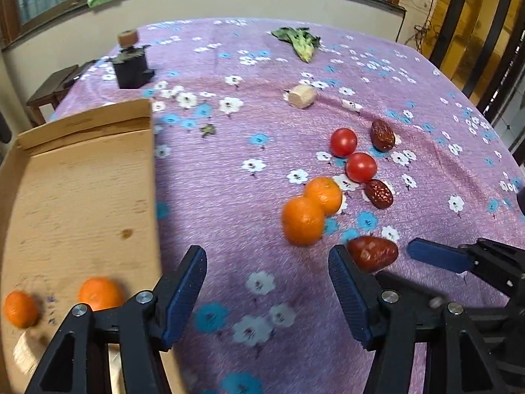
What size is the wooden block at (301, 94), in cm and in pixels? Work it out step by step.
Real size ≈ 3.1 cm
Edge pixels: (295, 85), (309, 106)
Size in the image = √((309 − 295)² + (106 − 85)²) = 25 px
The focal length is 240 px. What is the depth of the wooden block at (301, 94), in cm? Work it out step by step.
Distance from the camera = focal length × real size ÷ size in the image = 240 × 3.1 ÷ 25 = 29.8 cm
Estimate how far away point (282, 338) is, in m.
0.141
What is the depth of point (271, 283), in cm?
16.4
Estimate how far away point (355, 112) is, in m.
0.288
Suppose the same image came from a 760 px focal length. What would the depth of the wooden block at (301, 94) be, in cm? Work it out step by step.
Distance from the camera = focal length × real size ÷ size in the image = 760 × 3.1 ÷ 25 = 94.2 cm
